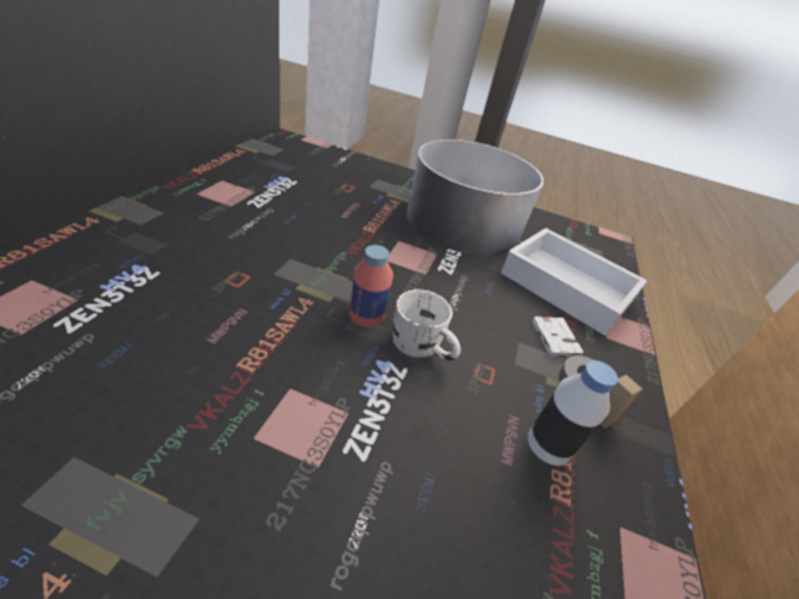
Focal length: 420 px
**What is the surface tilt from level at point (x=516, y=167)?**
90 degrees

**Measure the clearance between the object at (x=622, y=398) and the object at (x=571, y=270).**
15.9 cm

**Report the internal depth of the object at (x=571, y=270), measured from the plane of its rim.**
3.8 cm

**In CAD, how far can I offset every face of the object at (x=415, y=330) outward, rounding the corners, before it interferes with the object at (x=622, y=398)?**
17.8 cm

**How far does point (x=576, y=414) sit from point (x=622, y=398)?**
11.0 cm

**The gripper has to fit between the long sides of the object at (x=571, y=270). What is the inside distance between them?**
12.1 cm

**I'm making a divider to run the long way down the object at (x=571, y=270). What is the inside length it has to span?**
17.9 cm

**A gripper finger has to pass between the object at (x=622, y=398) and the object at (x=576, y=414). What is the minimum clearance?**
5.6 cm

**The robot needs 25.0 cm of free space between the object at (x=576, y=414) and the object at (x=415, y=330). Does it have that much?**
no

